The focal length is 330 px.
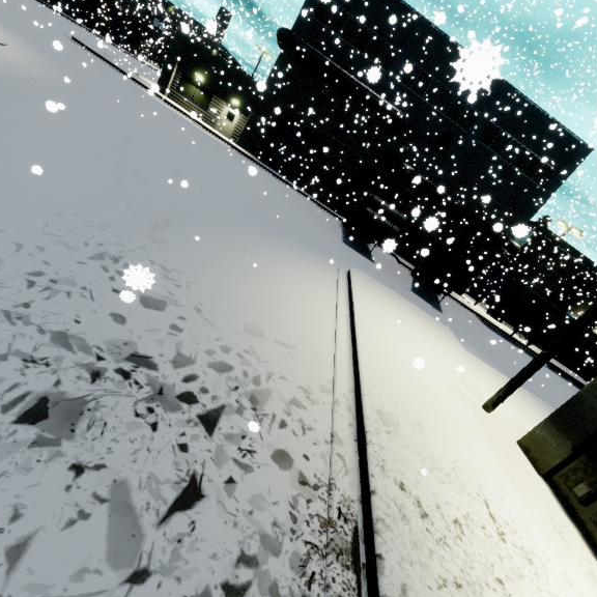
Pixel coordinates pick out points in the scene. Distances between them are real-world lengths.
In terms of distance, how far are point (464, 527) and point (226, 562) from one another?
10.3ft

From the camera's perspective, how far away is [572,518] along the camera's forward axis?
586 cm

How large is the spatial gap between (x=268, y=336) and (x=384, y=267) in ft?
52.6

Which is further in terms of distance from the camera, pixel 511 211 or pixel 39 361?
pixel 511 211

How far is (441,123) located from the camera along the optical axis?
27.4 metres

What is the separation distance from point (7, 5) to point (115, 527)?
109ft

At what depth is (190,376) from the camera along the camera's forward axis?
3.92 meters

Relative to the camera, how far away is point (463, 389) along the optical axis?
8.55m

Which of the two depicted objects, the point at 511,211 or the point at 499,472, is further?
the point at 511,211

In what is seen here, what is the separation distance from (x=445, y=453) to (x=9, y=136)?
9876 millimetres

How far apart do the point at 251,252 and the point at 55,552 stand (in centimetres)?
747

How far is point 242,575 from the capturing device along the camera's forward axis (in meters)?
2.50

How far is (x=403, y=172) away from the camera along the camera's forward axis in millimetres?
27568

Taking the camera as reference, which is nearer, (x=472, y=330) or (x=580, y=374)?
(x=472, y=330)

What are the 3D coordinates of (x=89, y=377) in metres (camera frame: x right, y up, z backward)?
(-2.01, -0.77, -3.19)

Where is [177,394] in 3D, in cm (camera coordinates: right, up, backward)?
(-132, -105, -361)

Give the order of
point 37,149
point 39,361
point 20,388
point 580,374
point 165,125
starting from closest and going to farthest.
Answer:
point 20,388, point 39,361, point 37,149, point 165,125, point 580,374

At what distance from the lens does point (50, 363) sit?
3.10 meters

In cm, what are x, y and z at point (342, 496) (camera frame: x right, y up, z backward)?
(49, -219, -358)

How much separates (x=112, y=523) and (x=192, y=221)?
714 cm

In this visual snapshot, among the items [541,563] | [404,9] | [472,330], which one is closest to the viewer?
[541,563]

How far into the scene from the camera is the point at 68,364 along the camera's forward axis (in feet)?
10.5

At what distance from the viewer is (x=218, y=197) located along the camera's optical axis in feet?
38.8
